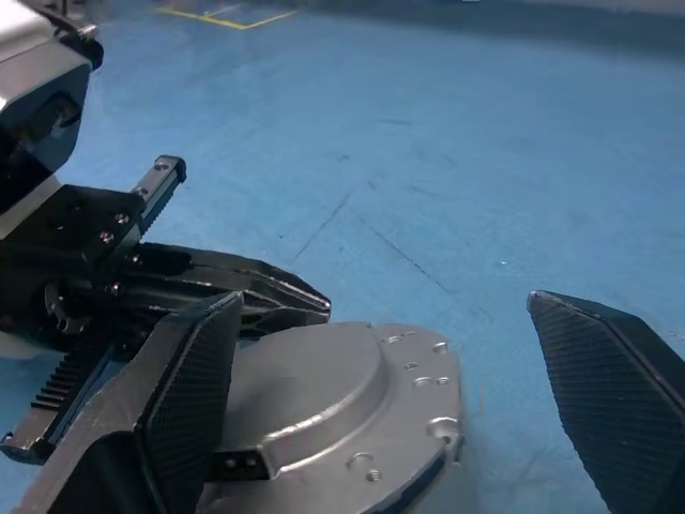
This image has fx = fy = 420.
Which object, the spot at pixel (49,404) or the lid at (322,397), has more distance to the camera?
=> spot at pixel (49,404)
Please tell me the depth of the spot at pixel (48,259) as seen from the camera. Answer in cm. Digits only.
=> 13.2
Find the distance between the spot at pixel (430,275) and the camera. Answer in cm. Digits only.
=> 20.7
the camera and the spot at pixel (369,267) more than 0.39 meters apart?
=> Nope.
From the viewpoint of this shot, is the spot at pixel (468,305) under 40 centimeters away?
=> Yep.
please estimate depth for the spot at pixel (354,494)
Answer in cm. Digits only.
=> 7.8
